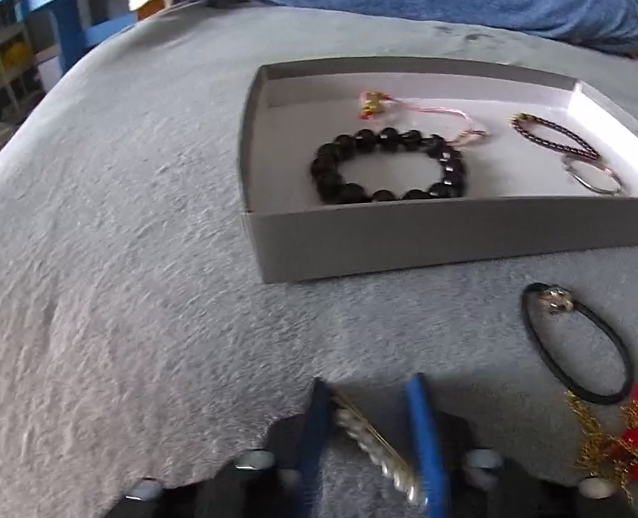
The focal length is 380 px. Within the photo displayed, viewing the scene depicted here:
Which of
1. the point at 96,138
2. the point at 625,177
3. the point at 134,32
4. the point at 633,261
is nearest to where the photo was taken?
the point at 633,261

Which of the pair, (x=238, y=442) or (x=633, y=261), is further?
(x=633, y=261)

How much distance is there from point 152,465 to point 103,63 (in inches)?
21.50

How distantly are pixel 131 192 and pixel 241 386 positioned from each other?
15.0cm

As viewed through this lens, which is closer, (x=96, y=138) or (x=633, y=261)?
(x=633, y=261)

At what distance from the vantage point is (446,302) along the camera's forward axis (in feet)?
0.46

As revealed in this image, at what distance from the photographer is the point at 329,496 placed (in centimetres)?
9.3

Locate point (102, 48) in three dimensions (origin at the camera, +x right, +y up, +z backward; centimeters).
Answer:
(-36.7, 35.0, -47.1)

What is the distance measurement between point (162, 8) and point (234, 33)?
417mm

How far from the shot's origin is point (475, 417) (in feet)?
0.35

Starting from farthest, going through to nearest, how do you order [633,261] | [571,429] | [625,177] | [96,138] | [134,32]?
[134,32], [96,138], [625,177], [633,261], [571,429]

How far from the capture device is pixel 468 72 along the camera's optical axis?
0.27m

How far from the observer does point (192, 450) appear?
0.10m

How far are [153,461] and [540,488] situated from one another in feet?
0.37

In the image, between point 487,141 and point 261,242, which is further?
point 487,141

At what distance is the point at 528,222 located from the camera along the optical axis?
136 millimetres

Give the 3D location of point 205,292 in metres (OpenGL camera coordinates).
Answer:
(-0.048, -0.013, -0.151)

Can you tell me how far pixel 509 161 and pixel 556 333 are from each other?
0.429ft

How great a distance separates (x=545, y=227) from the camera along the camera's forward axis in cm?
13.8

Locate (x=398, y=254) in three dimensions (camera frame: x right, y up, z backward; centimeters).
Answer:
(3.1, 0.2, -14.3)

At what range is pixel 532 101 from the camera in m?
0.28

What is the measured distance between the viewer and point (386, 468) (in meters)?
0.10

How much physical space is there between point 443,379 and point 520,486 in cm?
6.0
